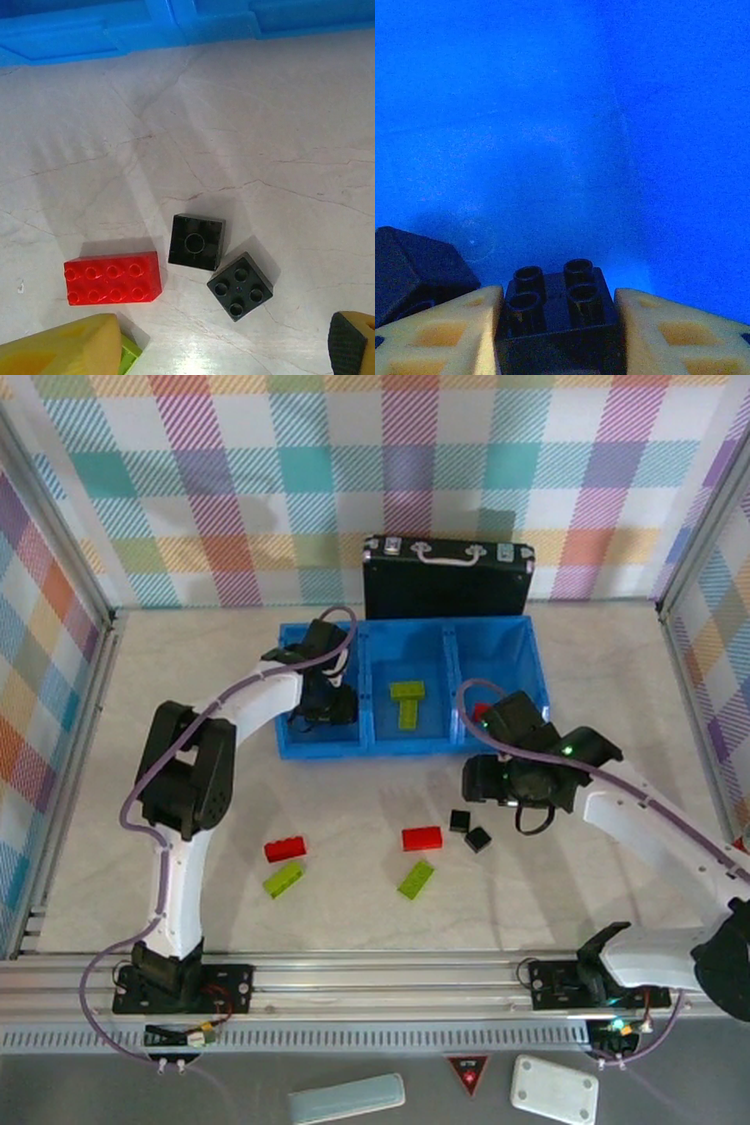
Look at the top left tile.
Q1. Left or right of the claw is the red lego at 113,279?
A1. Left.

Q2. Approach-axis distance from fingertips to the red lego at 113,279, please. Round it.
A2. 11 centimeters.

